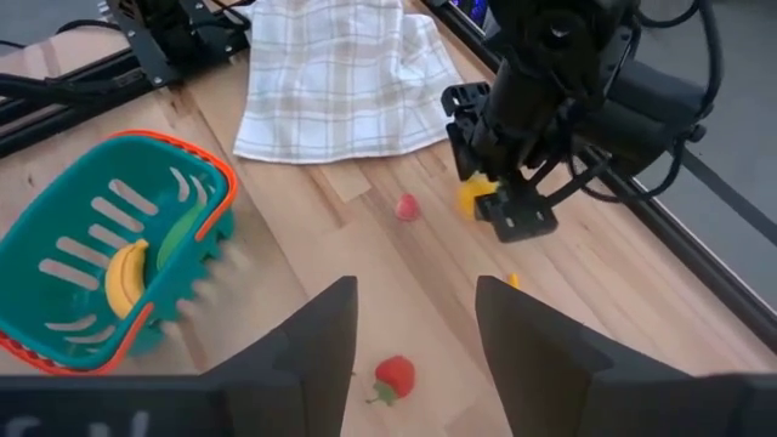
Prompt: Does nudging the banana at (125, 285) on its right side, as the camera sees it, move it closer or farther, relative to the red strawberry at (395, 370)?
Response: Farther

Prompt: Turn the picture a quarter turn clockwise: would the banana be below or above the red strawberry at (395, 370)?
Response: Above

